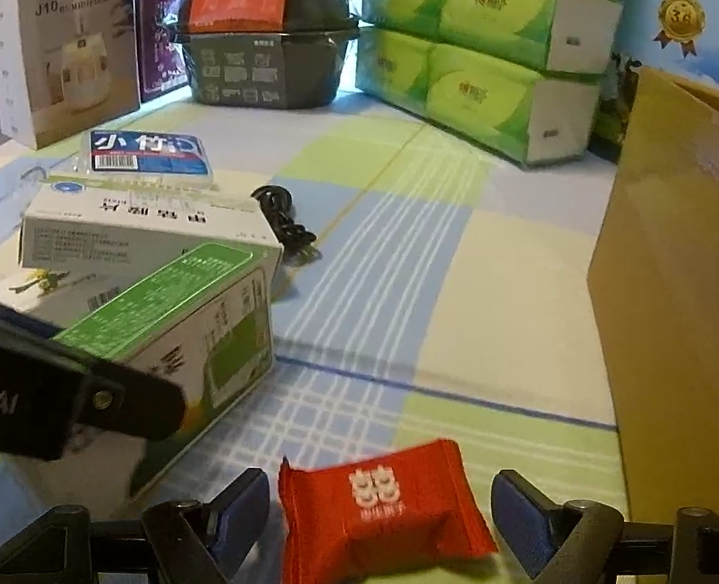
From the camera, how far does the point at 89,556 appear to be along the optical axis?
0.065 metres

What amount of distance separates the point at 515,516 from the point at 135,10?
582 millimetres

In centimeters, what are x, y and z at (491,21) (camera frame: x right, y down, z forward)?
(10.7, -23.1, 38.5)

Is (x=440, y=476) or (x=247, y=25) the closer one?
(x=440, y=476)

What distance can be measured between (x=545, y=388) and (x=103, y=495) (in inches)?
7.03

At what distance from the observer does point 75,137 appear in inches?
18.19

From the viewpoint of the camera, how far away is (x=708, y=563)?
2.54 inches

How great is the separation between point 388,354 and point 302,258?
3.42 inches

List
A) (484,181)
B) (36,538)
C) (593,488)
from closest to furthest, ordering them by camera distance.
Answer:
(36,538) → (593,488) → (484,181)

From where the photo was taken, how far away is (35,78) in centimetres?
40.2

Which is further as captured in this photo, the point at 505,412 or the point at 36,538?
the point at 505,412

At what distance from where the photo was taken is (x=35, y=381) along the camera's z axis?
0.261 ft

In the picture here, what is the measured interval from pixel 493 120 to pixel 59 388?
0.407m

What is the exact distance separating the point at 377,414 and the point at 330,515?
6.5 centimetres

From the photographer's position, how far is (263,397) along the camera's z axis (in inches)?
7.97

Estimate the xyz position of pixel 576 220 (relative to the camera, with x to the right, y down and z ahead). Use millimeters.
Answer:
(153, -54, 344)

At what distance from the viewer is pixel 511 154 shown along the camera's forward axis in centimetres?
41.2

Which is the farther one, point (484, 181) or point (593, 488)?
point (484, 181)

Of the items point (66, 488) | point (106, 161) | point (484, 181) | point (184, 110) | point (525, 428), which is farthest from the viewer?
point (184, 110)

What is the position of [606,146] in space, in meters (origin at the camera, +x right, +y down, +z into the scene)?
(0.239, -0.149, 0.455)

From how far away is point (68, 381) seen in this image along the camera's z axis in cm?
8.6

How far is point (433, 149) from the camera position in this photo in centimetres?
43.4

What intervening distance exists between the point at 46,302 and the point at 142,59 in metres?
0.420
